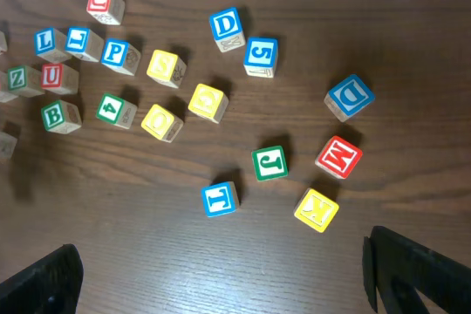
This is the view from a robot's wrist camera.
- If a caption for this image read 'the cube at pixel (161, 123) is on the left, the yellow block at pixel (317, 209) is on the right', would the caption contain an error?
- no
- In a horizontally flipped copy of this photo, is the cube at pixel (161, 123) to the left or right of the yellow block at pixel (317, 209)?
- right
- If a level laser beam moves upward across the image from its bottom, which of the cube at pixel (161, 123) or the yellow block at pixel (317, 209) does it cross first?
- the yellow block
